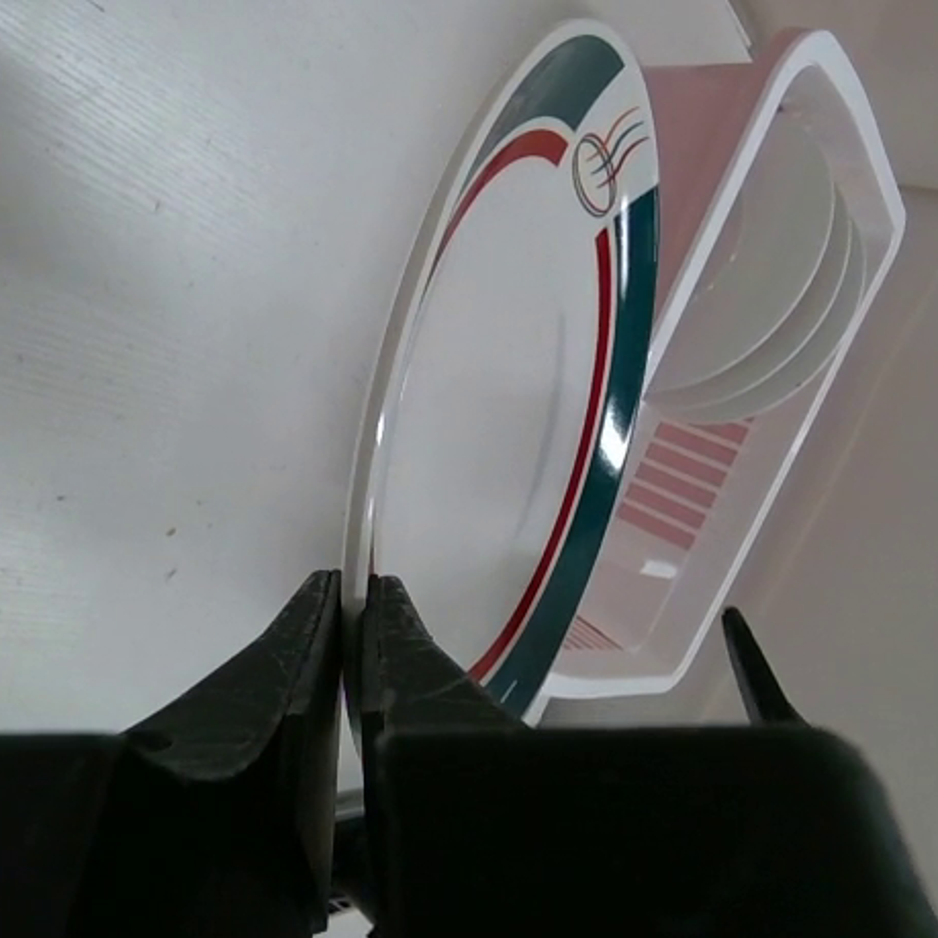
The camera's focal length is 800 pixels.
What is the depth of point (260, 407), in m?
0.45
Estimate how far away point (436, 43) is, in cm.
43.4
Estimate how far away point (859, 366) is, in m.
0.80
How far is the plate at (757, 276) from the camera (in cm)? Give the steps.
True size ≈ 13.6 cm
Opposite edges: (710, 377), (817, 147)
Size in pixels = √((817 - 710)² + (377 - 147)²) = 254 px
Distance from the camera = focal length × true size / size in pixels = 800 × 13.6 / 254 = 42.8 cm
